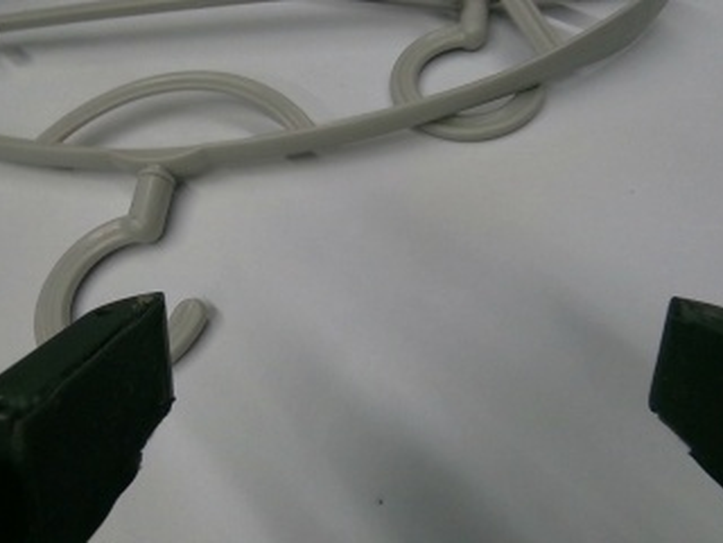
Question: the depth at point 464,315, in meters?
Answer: 0.16 meters

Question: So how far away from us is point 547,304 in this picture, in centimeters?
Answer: 16 centimeters

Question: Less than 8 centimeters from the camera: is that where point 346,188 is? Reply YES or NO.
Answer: NO

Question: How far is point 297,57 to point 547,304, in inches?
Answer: 6 inches

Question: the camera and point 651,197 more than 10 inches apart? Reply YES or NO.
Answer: NO

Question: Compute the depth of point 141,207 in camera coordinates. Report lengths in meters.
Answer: 0.18 meters

